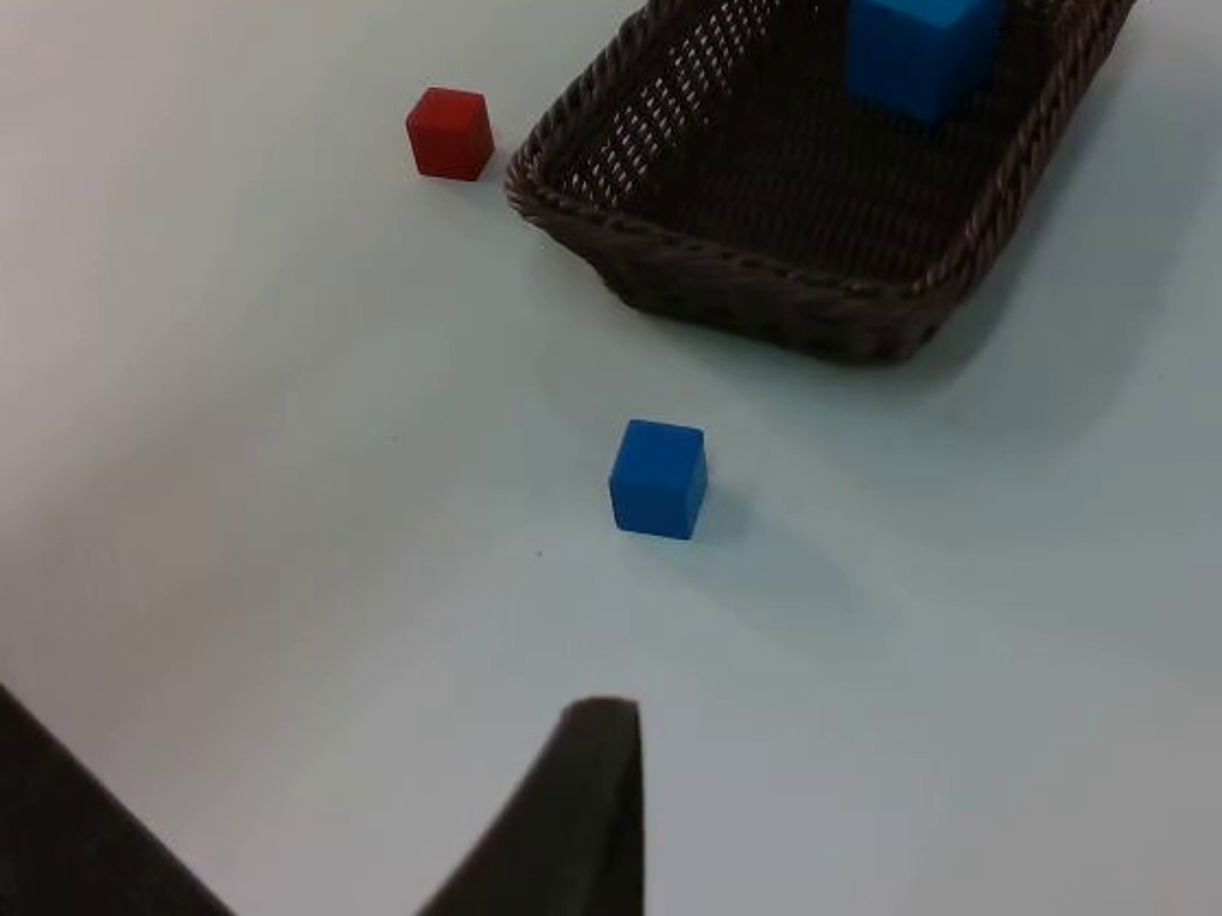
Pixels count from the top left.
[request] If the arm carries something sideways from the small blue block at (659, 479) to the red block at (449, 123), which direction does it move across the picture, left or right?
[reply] Left.
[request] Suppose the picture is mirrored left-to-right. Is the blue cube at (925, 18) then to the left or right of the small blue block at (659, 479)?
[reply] Left.
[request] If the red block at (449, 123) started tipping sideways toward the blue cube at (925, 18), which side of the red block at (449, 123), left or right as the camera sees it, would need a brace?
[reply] Right.
